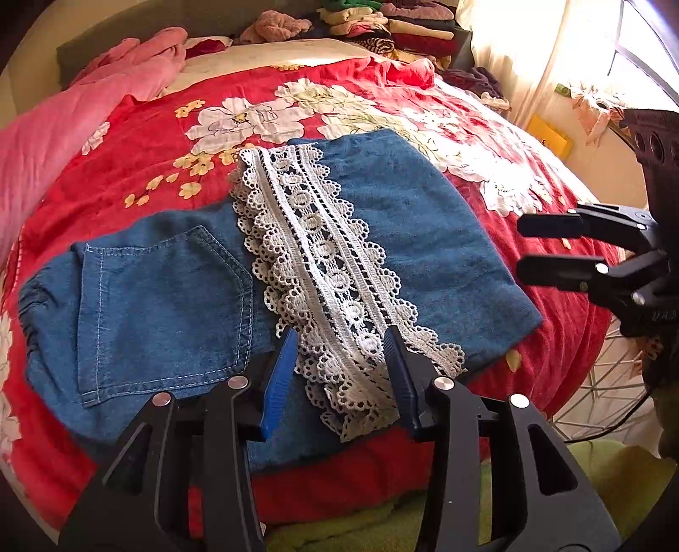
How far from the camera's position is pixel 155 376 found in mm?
100

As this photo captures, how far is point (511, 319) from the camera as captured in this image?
0.485 feet

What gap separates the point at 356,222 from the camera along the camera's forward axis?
0.549ft

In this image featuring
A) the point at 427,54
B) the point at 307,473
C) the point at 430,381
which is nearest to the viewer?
the point at 430,381

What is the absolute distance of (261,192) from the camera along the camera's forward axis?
0.165 meters

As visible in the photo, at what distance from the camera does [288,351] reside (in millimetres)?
103

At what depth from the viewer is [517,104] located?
112.0 cm

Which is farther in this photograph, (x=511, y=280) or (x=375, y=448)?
(x=511, y=280)

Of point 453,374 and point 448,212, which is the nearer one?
point 453,374

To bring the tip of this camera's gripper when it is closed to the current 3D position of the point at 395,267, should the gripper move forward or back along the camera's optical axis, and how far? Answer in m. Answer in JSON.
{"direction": "forward", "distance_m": 0.028}

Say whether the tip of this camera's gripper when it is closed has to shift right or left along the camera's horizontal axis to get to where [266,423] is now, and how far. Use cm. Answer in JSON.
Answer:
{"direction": "left", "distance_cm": 2.2}

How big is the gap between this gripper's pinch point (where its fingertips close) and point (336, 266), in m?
0.041

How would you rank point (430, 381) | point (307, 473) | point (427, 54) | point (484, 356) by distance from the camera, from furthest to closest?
point (427, 54)
point (484, 356)
point (307, 473)
point (430, 381)

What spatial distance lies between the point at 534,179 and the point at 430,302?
294 millimetres

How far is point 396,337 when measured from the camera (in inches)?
4.28

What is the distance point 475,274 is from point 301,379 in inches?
5.29

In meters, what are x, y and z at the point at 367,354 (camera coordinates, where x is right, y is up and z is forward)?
(0.014, -0.041, 0.122)

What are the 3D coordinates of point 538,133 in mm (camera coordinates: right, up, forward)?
(1234, 847, 1090)

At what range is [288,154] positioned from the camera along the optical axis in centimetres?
18.7

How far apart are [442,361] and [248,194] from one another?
15.9cm

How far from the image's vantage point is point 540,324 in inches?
5.76

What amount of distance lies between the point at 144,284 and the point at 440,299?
0.188 m

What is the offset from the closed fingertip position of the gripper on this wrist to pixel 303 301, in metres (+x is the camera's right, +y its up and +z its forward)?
(-0.018, 0.019, 0.005)

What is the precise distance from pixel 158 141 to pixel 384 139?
27.3 centimetres

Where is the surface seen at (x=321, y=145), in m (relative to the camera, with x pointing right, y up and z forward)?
(-0.015, 0.106, 0.204)

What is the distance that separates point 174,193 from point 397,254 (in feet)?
0.668

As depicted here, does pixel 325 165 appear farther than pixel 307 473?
Yes
